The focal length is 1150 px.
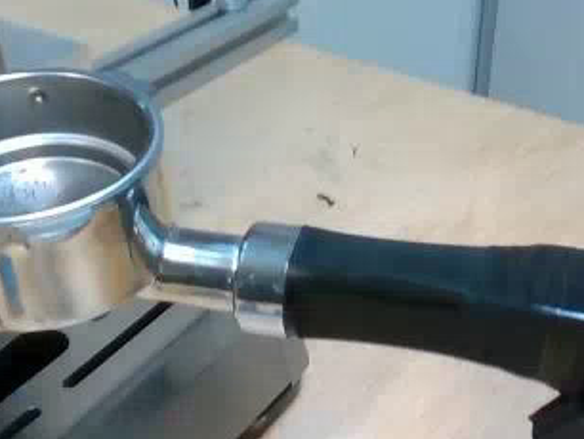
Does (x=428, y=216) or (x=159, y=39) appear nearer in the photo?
(x=428, y=216)

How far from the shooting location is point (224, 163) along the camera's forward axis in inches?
24.89

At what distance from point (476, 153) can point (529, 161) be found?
3.1 cm

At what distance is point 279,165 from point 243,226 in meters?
0.064

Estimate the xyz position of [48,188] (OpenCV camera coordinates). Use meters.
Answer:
(-0.059, -0.007, 0.292)

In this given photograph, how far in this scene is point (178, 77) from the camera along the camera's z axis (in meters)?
0.692

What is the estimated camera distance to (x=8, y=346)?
1.328 feet

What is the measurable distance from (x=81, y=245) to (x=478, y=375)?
0.841 ft

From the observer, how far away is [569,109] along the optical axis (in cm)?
132.3

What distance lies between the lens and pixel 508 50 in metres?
1.325

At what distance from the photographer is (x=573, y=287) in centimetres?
24.8

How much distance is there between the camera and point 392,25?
1.336 m

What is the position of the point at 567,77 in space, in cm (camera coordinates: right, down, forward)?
(31.4, -16.4, 130.8)

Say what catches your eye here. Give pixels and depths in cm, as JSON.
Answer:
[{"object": "metal rail", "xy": [208, 35], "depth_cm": 71.3}, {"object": "metal holder", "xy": [27, 195], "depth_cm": 28.9}]

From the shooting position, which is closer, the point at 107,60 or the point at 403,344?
the point at 403,344

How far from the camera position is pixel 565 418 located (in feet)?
0.826

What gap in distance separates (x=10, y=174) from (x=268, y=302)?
0.248 feet
